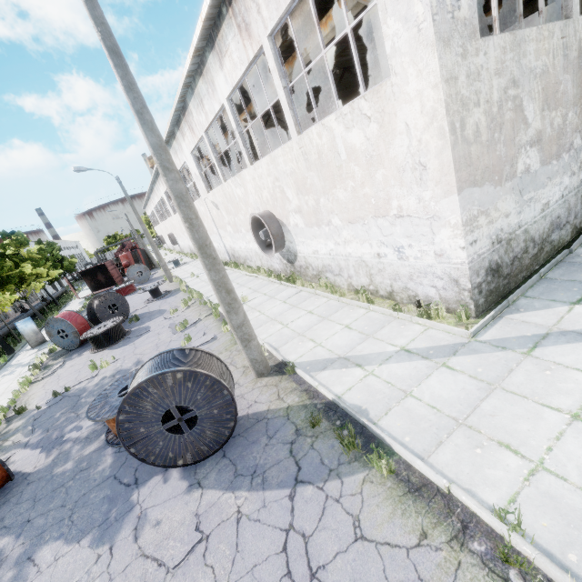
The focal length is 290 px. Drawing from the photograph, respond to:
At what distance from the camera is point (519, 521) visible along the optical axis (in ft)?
10.4

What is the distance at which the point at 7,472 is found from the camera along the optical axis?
6.69m

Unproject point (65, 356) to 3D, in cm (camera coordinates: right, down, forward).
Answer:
(-1218, 351, 1569)

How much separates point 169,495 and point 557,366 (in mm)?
7065

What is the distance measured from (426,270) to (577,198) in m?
5.33

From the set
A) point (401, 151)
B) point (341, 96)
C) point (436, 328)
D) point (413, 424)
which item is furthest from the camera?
point (341, 96)

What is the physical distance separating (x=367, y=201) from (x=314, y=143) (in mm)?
2479

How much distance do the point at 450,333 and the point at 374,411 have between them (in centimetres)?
272

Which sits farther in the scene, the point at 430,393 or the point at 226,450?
the point at 226,450

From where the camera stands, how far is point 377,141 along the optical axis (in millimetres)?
6699

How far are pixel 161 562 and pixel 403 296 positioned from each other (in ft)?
24.9

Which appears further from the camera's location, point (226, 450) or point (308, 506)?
point (226, 450)

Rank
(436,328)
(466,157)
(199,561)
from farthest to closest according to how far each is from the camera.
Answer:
(436,328), (466,157), (199,561)

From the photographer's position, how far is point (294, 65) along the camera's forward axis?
11773mm

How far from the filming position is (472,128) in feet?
18.6

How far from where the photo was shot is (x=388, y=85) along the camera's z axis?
588 centimetres

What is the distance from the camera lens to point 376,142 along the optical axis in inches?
266

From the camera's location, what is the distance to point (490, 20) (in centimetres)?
1559

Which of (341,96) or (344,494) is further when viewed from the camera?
(341,96)

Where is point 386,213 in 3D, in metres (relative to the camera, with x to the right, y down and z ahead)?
(2.46, -1.99, 7.45)

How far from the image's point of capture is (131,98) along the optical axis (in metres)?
5.45

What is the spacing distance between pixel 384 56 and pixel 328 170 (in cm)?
378

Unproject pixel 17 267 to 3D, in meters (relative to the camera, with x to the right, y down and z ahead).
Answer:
(-25.79, -2.19, 27.47)
